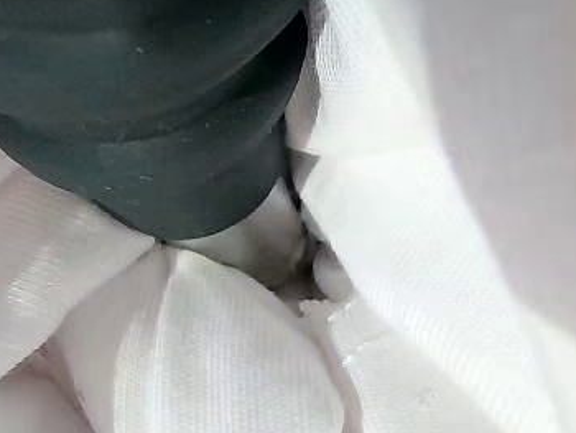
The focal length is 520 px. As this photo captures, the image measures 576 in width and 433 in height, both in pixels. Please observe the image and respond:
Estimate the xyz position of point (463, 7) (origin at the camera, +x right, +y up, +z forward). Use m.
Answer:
(0.019, 0.023, 0.055)

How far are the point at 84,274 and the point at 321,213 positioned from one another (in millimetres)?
36

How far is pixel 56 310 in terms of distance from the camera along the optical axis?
0.261ft

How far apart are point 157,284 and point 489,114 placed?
5.5 centimetres

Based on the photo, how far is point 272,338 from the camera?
0.253 feet

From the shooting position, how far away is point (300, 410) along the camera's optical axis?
0.072 meters

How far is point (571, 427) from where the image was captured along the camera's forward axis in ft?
0.202

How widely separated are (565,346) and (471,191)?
21 millimetres

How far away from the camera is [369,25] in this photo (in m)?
0.059

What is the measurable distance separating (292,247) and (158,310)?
2.6 cm

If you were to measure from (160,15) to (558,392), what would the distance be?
2.49 inches

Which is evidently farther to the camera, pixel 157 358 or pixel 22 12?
pixel 157 358

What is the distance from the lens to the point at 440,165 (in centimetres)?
6.1

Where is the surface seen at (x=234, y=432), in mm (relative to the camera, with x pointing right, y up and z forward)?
(-7, -29, 71)

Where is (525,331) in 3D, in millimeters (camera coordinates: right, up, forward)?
(29, -14, 60)

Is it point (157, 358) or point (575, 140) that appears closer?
point (575, 140)

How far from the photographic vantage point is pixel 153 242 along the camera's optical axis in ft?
0.279

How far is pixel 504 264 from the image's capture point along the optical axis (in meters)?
0.059

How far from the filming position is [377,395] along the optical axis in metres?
0.073
